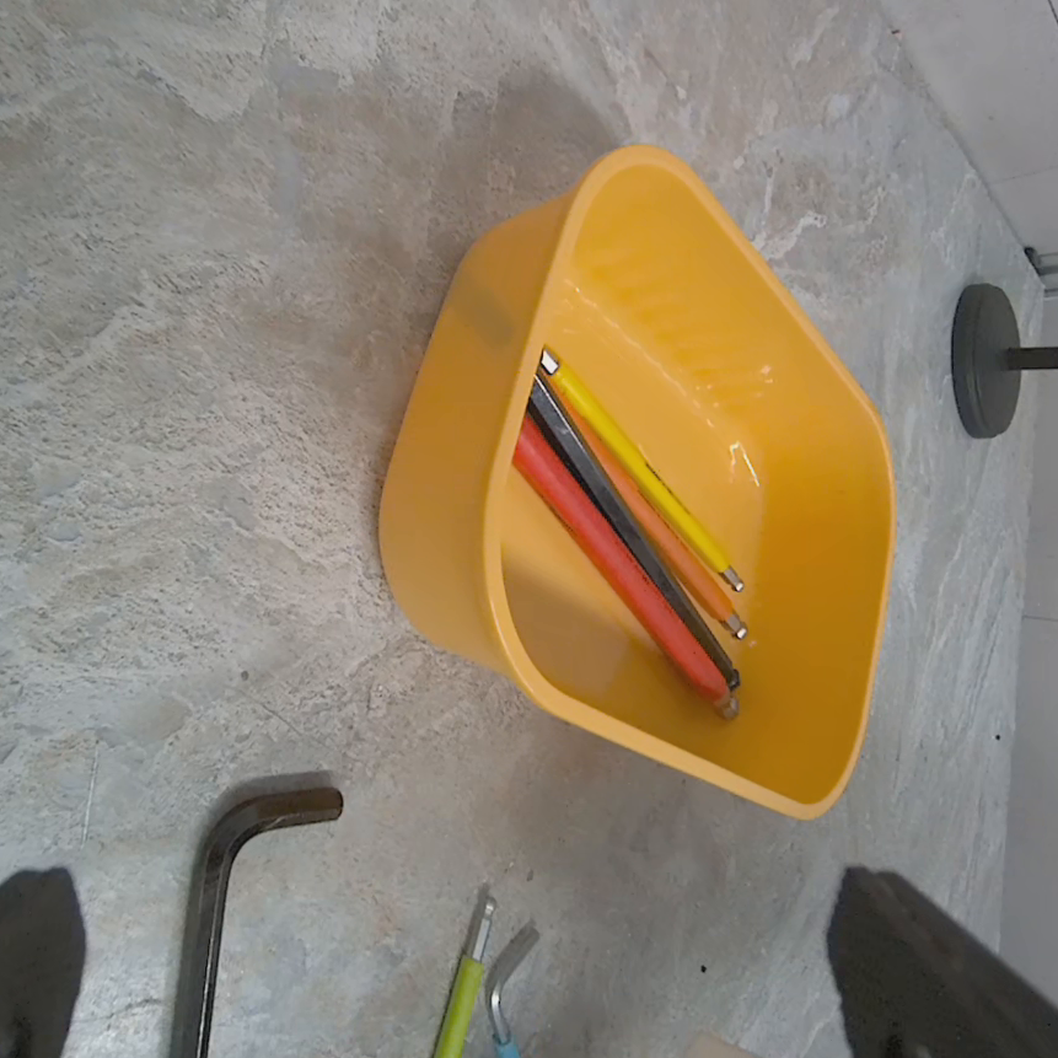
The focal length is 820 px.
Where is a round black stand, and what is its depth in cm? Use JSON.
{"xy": [981, 316], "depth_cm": 61.6}
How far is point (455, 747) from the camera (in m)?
0.28
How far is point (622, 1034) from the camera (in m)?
0.34
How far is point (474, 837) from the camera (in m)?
0.28
